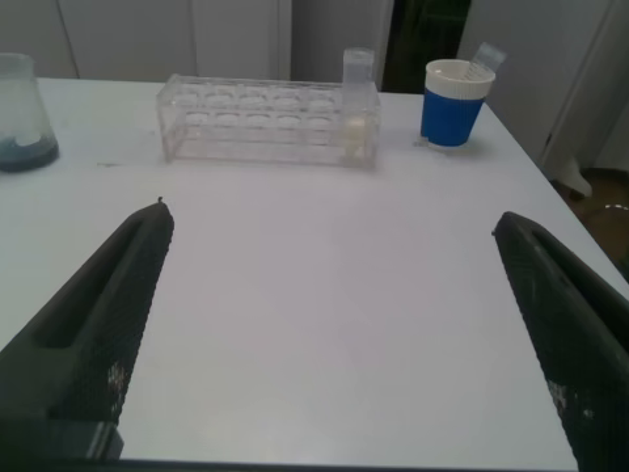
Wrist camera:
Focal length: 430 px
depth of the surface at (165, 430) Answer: 24.4 centimeters
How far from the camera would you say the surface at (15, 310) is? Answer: 30.3 centimeters
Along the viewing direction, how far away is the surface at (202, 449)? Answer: 23.7 centimeters
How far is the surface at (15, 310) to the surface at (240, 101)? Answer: 29.3 centimeters
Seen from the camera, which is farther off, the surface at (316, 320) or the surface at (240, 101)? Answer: the surface at (240, 101)
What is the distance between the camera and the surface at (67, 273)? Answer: 33.3 centimeters
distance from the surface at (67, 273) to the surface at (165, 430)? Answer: 16.6 centimeters
